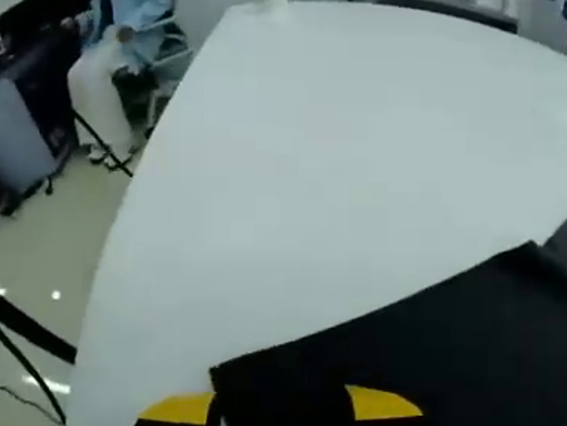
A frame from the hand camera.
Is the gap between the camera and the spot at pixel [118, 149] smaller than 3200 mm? Yep.
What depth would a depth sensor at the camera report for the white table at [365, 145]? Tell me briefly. Approximately 240 mm.
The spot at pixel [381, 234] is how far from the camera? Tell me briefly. Around 181 mm.
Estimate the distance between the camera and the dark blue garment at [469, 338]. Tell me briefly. 129 mm or so.
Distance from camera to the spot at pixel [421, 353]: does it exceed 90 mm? Yep.
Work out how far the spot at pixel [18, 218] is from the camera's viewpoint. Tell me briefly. About 1394 mm.
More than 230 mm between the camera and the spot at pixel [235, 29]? Yep.
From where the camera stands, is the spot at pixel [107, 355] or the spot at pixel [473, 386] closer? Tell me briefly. The spot at pixel [473, 386] is nearer the lens.
